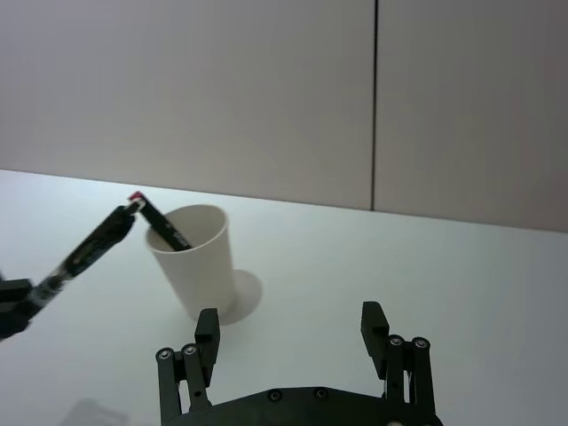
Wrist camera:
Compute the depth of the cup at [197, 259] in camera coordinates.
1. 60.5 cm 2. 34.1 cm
2. 34.1 cm
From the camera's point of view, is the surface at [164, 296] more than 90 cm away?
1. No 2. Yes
1. No
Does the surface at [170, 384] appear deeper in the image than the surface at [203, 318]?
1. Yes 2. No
2. No
